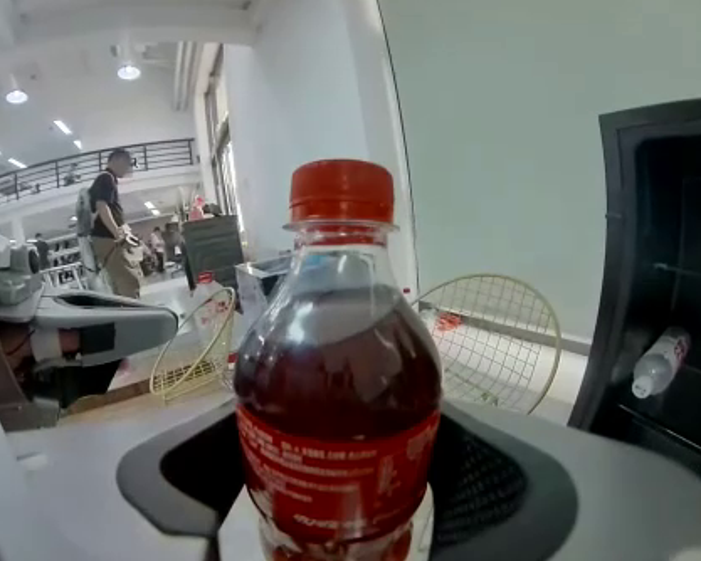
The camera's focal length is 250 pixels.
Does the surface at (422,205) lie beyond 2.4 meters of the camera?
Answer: No
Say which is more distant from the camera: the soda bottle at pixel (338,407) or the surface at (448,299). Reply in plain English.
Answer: Between the soda bottle at pixel (338,407) and the surface at (448,299), the one lying at greater depth is the surface at (448,299).
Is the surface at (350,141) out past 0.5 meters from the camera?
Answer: Yes
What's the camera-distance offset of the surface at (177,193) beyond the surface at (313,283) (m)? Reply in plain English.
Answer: In this image, the surface at (177,193) is behind the surface at (313,283) by roughly 4.144 meters.
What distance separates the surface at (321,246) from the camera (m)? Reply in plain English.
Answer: The camera sees the surface at (321,246) at a depth of 0.075 meters.
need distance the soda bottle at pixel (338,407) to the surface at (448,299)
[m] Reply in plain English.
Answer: The distance from the soda bottle at pixel (338,407) to the surface at (448,299) is 1.240 meters.
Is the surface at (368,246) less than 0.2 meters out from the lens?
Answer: Yes
